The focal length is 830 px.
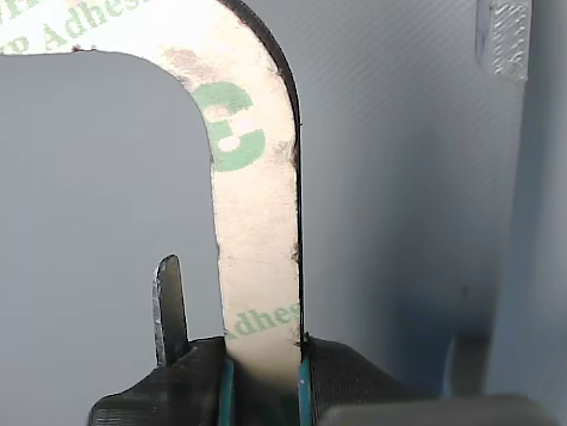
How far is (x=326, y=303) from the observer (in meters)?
0.181

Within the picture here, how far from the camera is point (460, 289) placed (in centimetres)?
16.7

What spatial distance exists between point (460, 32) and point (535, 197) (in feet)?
0.241

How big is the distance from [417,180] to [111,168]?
7.0cm

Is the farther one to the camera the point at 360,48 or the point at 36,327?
the point at 36,327

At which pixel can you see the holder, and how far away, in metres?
(418, 140), 0.156 metres

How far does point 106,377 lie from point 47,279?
32mm

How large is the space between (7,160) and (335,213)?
3.26 inches

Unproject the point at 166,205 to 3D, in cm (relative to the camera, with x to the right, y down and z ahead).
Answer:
(-2.6, -0.2, 18.4)

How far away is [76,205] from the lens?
19.2cm

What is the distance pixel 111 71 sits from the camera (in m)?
0.171

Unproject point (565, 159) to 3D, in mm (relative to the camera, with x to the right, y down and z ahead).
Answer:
(70, -13, 195)

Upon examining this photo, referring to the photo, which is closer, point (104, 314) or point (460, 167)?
point (460, 167)

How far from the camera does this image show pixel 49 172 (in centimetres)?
19.0

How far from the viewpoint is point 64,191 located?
191 mm

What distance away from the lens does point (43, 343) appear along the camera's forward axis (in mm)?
218

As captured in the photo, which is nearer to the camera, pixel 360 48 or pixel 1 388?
pixel 360 48

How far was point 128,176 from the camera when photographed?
0.184 metres
